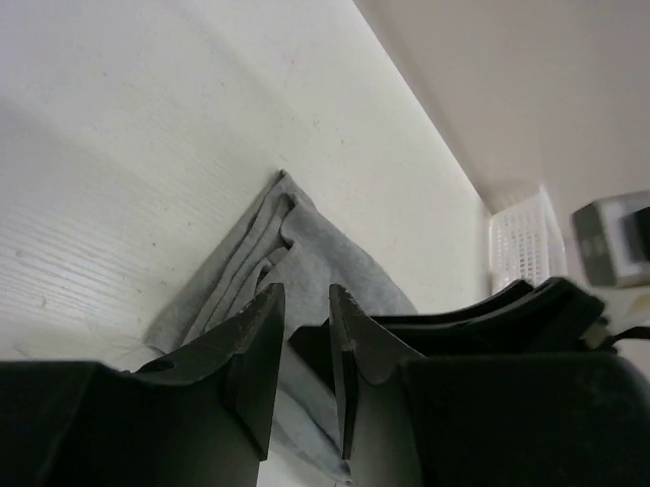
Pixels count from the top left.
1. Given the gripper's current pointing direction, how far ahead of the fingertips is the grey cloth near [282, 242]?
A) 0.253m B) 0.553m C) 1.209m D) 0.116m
D
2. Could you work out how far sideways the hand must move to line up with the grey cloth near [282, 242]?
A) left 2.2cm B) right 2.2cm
A
